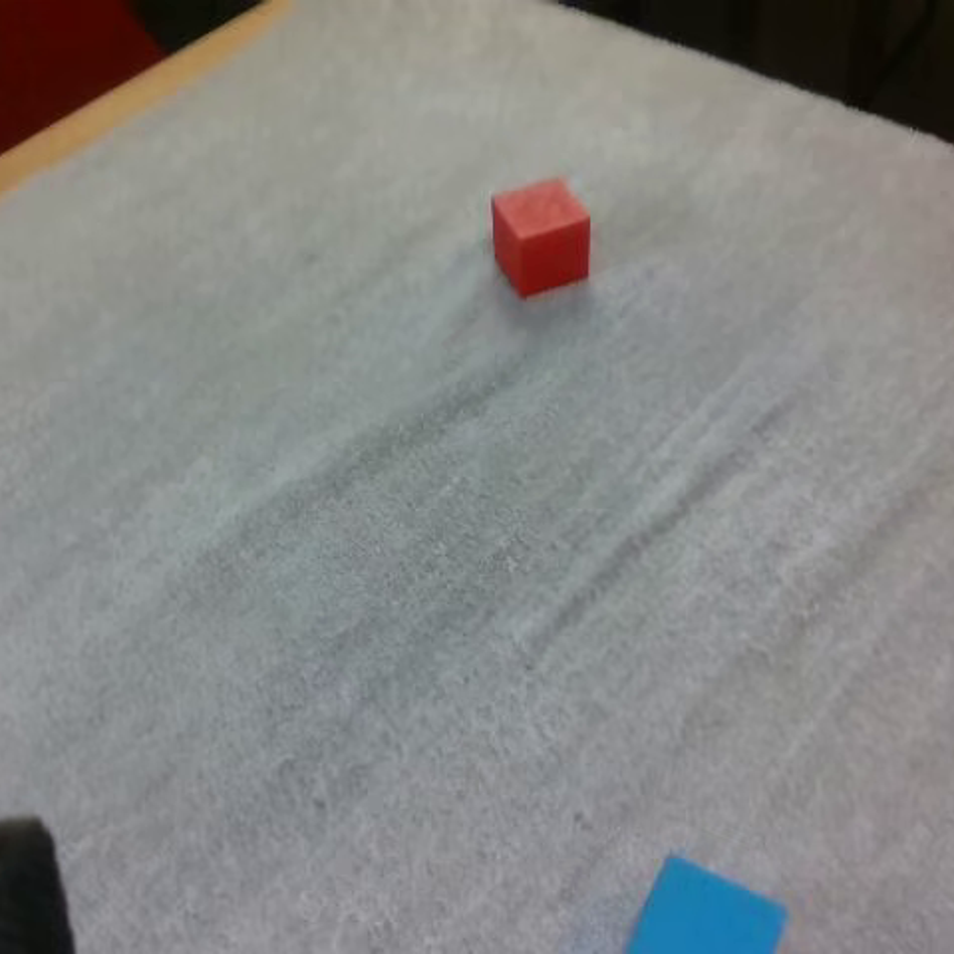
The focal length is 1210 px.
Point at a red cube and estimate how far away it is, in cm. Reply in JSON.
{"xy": [539, 219], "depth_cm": 53.9}
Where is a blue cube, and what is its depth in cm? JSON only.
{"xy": [698, 913], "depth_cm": 32.4}
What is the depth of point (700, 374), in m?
0.512
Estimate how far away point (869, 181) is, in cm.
59.2
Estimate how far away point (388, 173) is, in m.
0.597
